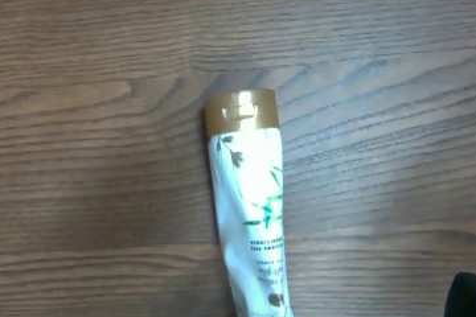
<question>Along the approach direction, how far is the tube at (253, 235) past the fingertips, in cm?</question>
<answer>around 13.9 cm</answer>
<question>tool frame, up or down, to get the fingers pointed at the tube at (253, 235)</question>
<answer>down</answer>
